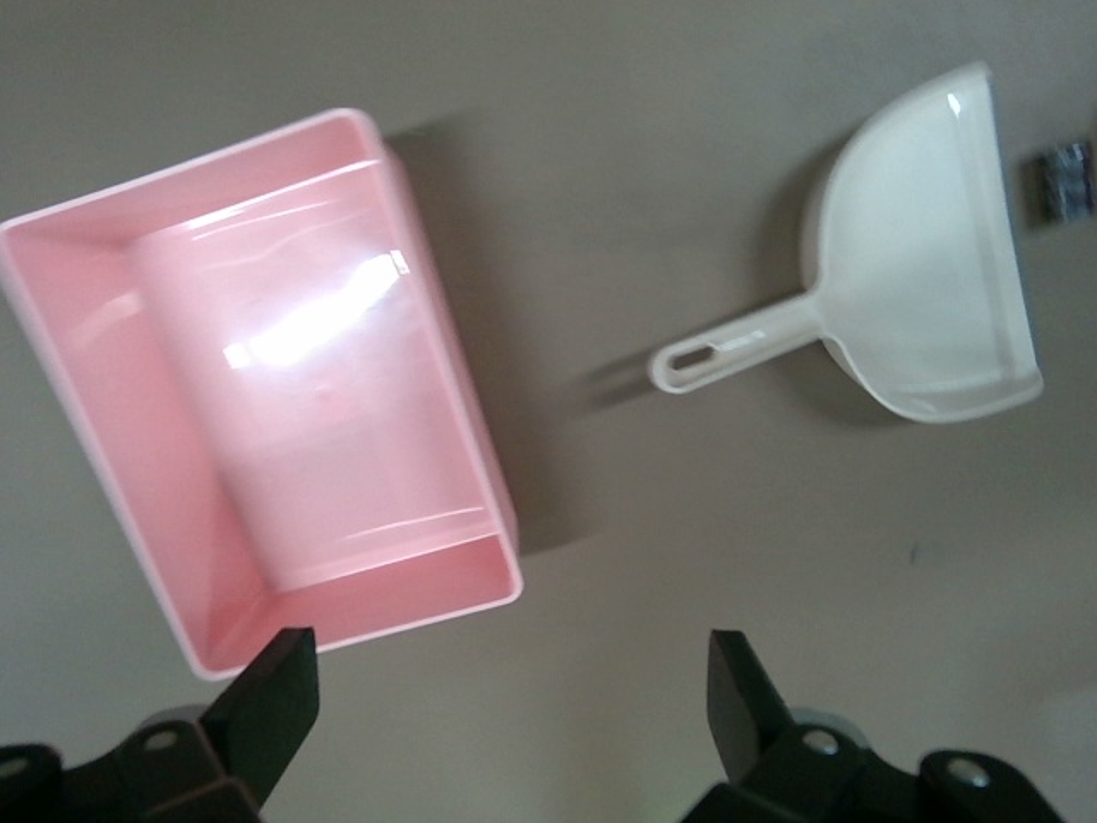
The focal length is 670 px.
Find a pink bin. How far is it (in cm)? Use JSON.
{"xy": [69, 343], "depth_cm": 42.3}
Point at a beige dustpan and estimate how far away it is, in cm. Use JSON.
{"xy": [926, 256], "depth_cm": 48.3}
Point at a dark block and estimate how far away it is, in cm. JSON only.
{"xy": [1063, 180], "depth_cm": 47.4}
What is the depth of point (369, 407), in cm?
51.5
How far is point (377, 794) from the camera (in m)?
0.60
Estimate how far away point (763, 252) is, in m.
0.49
